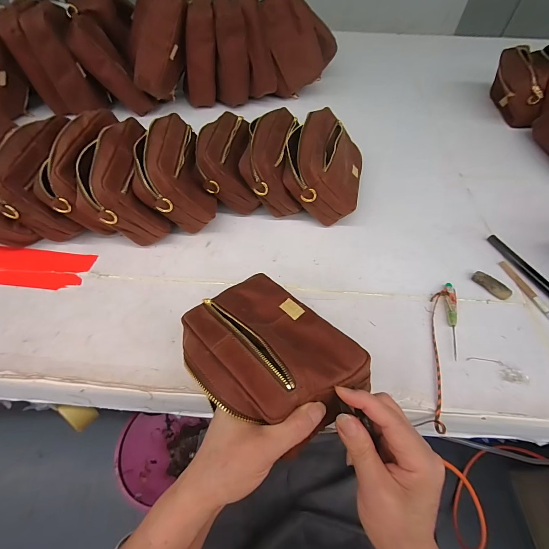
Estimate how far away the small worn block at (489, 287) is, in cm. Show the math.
Edges: (474, 272), (509, 297)
Actual span ~ 6.3 cm
Span in the image = sqrt((509 - 474)**2 + (297 - 272)**2) = 43 px
Focal length ~ 290 px
Distance from the camera = focal length * actual span / span in the image = 290 * 6.3 / 43 = 42.5 cm
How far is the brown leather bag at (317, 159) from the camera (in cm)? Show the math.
Edges: (326, 107), (325, 225)
Actual span ~ 20.4 cm
Span in the image = sqrt((326 - 325)**2 + (225 - 107)**2) = 118 px
Distance from the camera = focal length * actual span / span in the image = 290 * 20.4 / 118 = 50.1 cm
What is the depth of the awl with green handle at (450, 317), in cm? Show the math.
Edges: (445, 284), (457, 359)
Actual span ~ 10.3 cm
Span in the image = sqrt((457 - 445)**2 + (359 - 284)**2) = 76 px
Distance from the camera = focal length * actual span / span in the image = 290 * 10.3 / 76 = 39.3 cm
